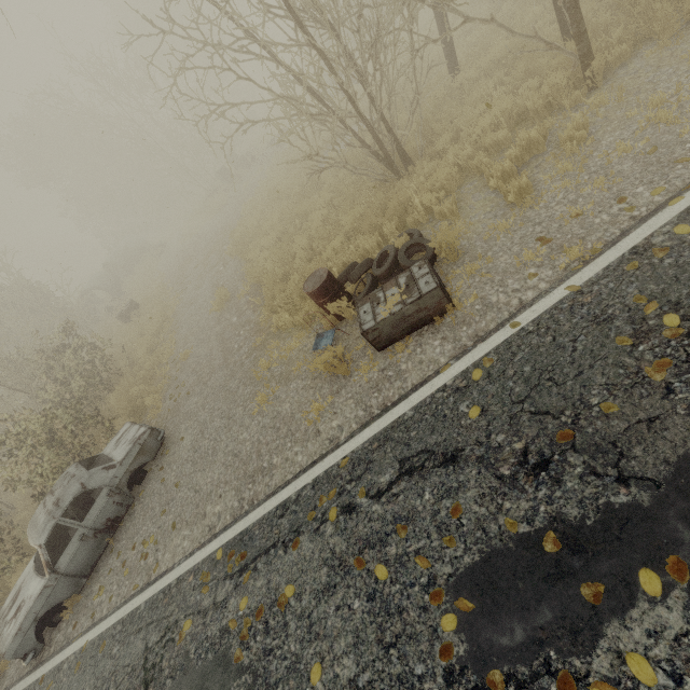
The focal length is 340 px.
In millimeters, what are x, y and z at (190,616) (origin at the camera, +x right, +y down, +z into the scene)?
(-1986, 3481, 4430)

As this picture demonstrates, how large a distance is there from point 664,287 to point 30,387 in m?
15.5

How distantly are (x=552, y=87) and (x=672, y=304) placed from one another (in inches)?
201

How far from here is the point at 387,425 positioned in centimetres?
427

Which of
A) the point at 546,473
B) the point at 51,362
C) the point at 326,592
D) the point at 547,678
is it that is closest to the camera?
the point at 547,678

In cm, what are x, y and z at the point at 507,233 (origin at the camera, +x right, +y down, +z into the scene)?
(240, -165, 511)

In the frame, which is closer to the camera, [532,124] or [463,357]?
[463,357]

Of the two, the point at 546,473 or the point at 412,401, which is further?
the point at 412,401

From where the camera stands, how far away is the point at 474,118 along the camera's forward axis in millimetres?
7336

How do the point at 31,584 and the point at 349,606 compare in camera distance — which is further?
the point at 31,584

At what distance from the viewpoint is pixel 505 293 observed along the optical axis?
4.49 m

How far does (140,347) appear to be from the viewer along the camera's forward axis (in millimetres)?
13117

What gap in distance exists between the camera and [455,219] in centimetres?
595

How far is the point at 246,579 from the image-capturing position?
13.8 ft

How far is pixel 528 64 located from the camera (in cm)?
712

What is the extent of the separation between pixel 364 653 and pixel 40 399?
509 inches

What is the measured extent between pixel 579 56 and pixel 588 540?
7.11 meters

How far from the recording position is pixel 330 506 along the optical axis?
408 cm

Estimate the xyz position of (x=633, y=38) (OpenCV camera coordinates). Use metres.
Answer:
(4.70, -5.00, 5.62)

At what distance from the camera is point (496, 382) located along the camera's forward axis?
3689mm

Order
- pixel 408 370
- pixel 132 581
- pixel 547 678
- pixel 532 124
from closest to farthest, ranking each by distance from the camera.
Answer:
pixel 547 678 < pixel 408 370 < pixel 132 581 < pixel 532 124
